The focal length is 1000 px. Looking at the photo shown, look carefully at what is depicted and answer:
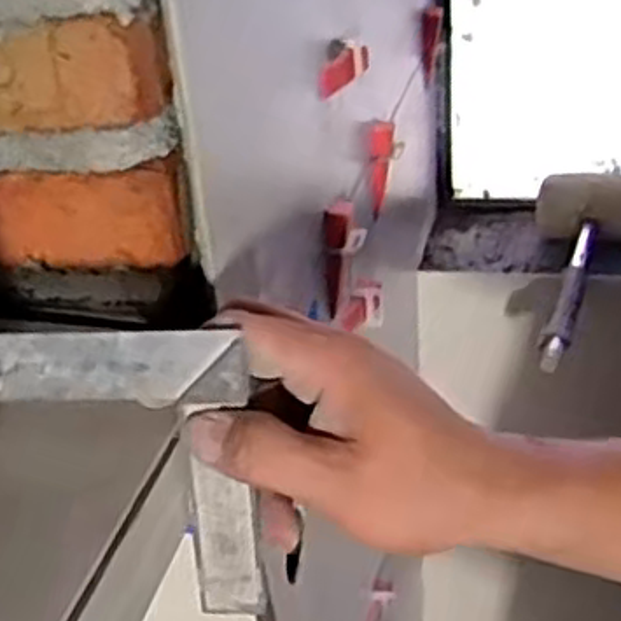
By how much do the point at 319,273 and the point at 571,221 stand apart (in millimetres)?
495

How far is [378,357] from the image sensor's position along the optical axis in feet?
1.199

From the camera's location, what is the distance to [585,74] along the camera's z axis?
104.9 cm

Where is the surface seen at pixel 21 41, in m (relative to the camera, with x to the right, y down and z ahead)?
(-0.115, -0.107, 0.398)

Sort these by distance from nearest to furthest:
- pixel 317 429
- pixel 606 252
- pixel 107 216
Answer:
pixel 317 429, pixel 107 216, pixel 606 252

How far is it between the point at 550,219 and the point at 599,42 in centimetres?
17.9

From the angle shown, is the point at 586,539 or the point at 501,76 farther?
the point at 501,76

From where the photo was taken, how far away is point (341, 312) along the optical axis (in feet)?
2.271

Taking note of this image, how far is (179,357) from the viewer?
36.7 centimetres

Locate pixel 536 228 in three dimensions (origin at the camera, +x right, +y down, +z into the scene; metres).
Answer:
(0.237, -0.086, 1.086)

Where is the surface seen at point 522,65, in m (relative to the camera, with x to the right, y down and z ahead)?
(0.214, -0.248, 1.055)

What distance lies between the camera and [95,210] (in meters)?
0.432

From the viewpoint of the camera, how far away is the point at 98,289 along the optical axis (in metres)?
0.454

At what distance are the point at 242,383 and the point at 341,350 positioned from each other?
0.039 m

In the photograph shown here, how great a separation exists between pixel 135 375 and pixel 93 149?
0.343 feet

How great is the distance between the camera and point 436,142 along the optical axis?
1.120 metres

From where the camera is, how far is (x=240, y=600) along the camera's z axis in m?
0.412

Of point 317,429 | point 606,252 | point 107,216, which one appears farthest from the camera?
point 606,252

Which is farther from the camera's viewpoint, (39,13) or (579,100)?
(579,100)

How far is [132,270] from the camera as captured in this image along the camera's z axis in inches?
17.54

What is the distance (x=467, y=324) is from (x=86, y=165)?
0.651m

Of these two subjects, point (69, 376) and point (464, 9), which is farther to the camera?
point (464, 9)

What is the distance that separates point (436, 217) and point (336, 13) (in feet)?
0.849
